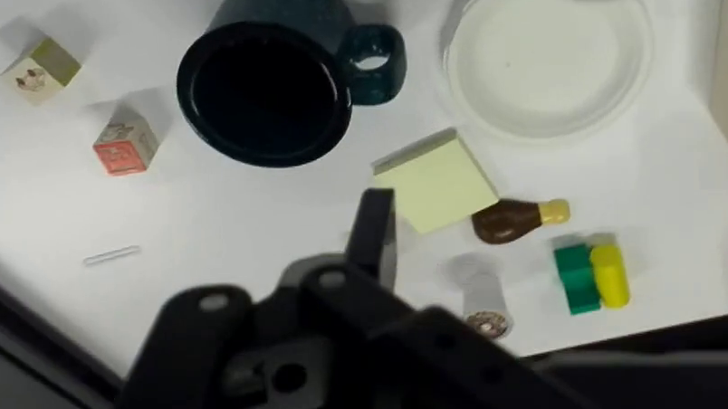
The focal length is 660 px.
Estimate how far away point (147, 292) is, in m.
0.62
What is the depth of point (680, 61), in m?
0.50
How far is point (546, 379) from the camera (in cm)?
8.2
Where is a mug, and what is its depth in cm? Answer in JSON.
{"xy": [284, 62], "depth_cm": 43.7}
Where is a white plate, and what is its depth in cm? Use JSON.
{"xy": [545, 53], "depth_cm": 48.8}
